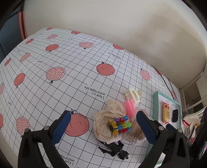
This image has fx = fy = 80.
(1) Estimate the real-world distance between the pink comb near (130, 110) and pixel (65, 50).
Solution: 13.5 inches
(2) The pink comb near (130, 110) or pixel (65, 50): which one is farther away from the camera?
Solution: Pixel (65, 50)
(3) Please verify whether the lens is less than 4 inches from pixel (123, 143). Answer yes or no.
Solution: No
